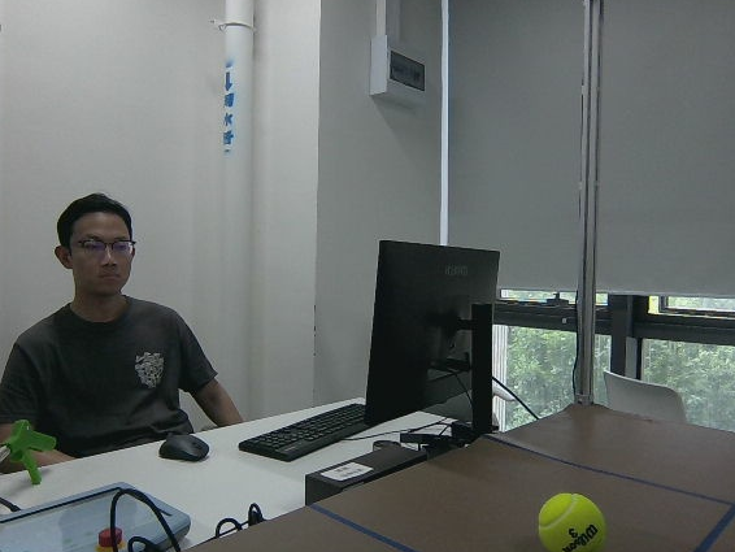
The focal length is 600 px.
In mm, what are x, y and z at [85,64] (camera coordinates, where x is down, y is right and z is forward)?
(-778, -1038, 2257)

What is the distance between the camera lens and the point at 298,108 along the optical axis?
2444 millimetres

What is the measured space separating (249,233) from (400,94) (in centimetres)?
89.4

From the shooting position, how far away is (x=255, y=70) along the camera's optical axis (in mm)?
2582

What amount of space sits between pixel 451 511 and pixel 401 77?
7.345 feet

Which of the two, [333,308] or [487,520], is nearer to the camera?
[487,520]

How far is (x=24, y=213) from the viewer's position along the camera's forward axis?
6.903 ft

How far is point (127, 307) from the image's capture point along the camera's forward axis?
66.93 inches

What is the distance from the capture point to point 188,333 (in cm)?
178.1

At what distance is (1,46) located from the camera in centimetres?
205.8

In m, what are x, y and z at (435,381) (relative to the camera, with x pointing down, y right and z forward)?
(0.209, 0.135, 1.188)

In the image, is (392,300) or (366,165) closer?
(392,300)

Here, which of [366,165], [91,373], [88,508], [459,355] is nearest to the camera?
[88,508]

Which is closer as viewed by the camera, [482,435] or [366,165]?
[482,435]

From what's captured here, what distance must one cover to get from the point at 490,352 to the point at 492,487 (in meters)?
0.37

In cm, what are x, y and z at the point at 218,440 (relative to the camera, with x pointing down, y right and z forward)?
(36.9, -33.2, 135.1)

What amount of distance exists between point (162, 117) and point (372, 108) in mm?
860

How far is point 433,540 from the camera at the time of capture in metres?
0.67

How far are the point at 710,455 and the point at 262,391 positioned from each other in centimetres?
189.2

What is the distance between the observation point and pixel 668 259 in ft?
7.79

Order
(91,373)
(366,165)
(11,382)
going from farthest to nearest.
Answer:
(366,165)
(91,373)
(11,382)

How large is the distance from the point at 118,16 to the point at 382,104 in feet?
3.57

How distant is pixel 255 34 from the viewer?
2582 mm
